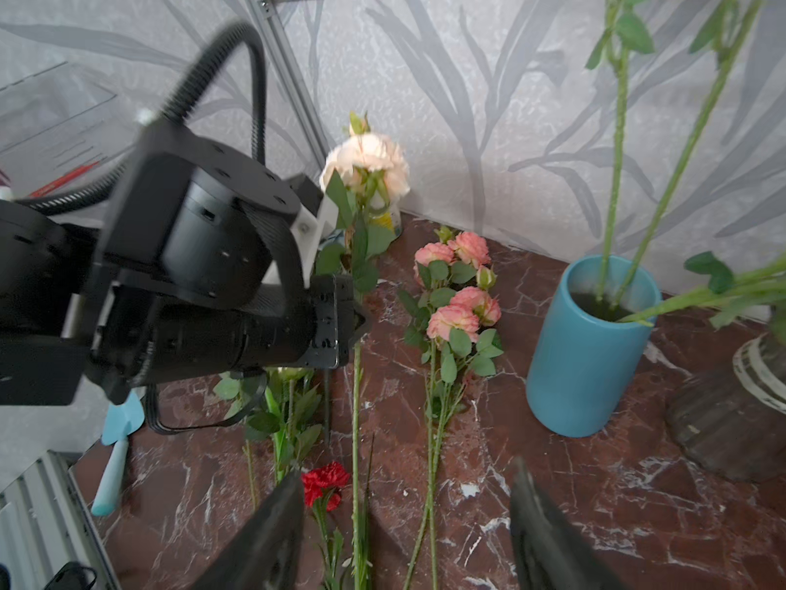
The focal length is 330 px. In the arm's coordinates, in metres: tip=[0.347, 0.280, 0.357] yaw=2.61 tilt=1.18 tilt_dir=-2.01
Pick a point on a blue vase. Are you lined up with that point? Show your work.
Blue vase: at (590, 351)
Spot straight below the gripper: (480, 571)
Gap right in the image ≈ 0.118 m
Gap up in the image ≈ 0.124 m
Image right, in the arm's axes = (cos(yaw), sin(yaw)) = (cos(2.61), sin(2.61)) = (-0.862, 0.507)
Image up, in the arm's axes = (-sin(yaw), cos(yaw)) = (-0.507, -0.862)
Move = gap right × image right + gap up × image up = 0.118 × (-0.862, 0.507) + 0.124 × (-0.507, -0.862) = (-0.165, -0.047) m
New position = tip + move = (0.347, 0.280) + (-0.165, -0.047) = (0.182, 0.233) m
Length of the move = √((-0.165)² + (-0.047)²) = 0.172 m
Lined up (within 0.02 m)? 0.172 ≥ 0.02, so no
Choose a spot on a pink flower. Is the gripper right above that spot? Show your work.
Pink flower: at (456, 316)
Spot straight below the gripper: (480, 571)
Gap right in the image ≈ 0.008 m, after correcting for the viewing angle (in raw pixels, the point is left of the landing spot)
Gap up in the image ≈ 0.262 m
Image right, in the arm's axes = (cos(yaw), sin(yaw)) = (cos(2.61), sin(2.61)) = (-0.862, 0.507)
Image up, in the arm's axes = (-sin(yaw), cos(yaw)) = (-0.507, -0.862)
Move = gap right × image right + gap up × image up = 0.008 × (-0.862, 0.507) + 0.262 × (-0.507, -0.862) = (-0.140, -0.222) m
New position = tip + move = (0.347, 0.280) + (-0.140, -0.222) = (0.207, 0.058) m
Length of the move = √((-0.140)² + (-0.222)²) = 0.262 m
Lined up (within 0.02 m)? 0.262 ≥ 0.02, so no
